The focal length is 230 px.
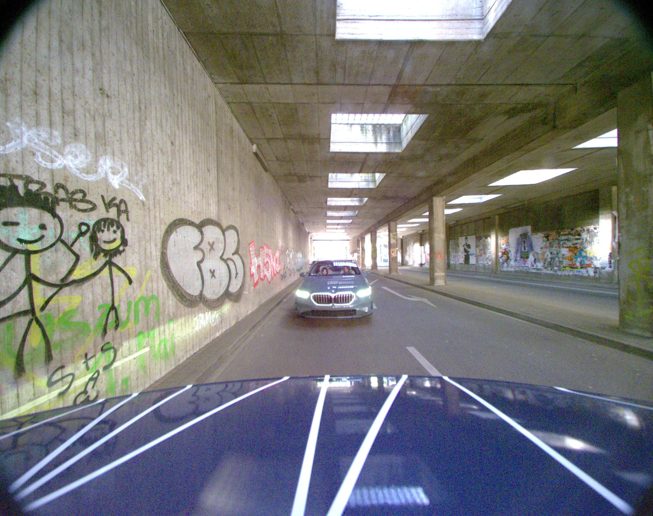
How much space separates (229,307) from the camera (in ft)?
16.6

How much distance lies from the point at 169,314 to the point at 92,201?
1.60 metres

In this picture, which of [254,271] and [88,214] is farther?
[254,271]

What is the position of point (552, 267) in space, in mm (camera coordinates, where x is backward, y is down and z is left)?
(-13472, 419, -13199)

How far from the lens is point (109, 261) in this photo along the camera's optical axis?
223 cm

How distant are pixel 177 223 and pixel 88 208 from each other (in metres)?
1.24

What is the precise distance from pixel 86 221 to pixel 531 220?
20.0 m

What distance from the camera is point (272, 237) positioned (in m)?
9.35

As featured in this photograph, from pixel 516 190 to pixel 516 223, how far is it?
559cm

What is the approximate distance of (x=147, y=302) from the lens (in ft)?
9.00

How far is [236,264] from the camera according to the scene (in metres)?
5.49

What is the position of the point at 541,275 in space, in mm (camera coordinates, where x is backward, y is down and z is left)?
(-14249, 918, -13244)

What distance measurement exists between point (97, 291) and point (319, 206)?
12995mm

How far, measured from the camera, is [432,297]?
8.83 meters

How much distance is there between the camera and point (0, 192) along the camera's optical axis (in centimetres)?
151

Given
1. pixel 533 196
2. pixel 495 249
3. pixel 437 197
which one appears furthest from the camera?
pixel 495 249

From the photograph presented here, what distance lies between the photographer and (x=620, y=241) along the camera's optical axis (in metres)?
3.83

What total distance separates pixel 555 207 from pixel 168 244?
1860cm

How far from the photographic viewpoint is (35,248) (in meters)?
1.69

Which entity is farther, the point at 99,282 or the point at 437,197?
the point at 437,197

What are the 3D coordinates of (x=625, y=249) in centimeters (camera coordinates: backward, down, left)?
(-378, -18, -490)

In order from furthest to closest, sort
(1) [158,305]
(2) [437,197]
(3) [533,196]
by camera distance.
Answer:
1. (3) [533,196]
2. (2) [437,197]
3. (1) [158,305]

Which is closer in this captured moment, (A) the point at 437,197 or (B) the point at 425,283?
(A) the point at 437,197
